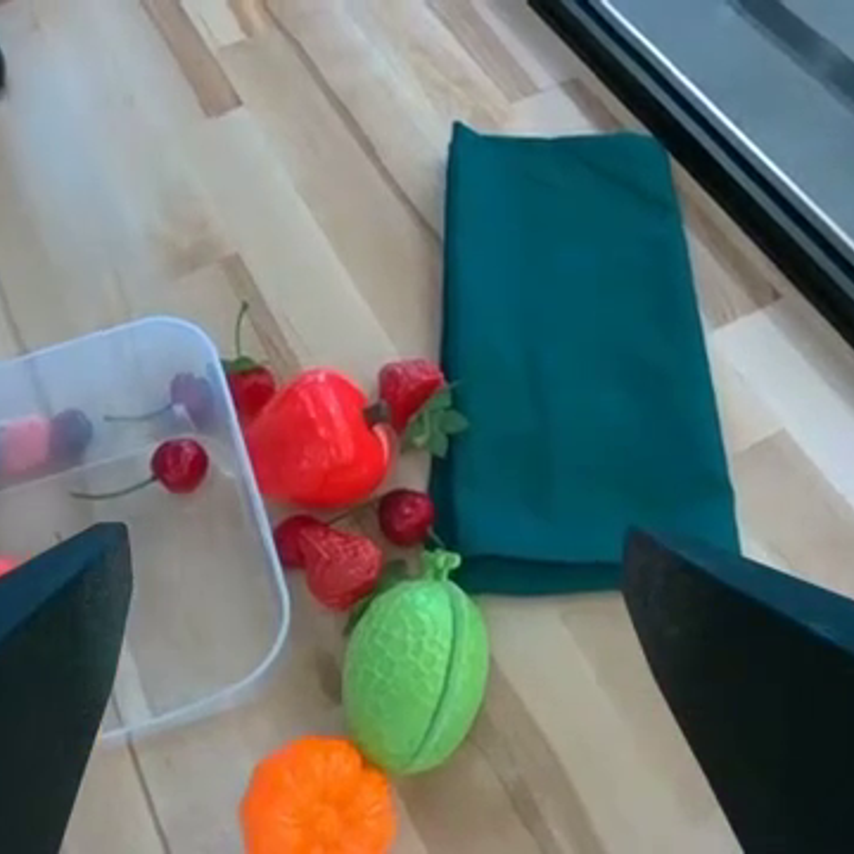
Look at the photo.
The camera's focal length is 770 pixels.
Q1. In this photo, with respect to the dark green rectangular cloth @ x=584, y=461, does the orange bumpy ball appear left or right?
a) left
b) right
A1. a

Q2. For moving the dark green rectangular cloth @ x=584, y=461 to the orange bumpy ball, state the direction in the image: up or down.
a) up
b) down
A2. b

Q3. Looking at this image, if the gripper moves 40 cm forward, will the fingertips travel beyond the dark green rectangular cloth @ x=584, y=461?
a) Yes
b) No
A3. a

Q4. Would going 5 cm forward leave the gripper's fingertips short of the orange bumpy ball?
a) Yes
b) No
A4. a

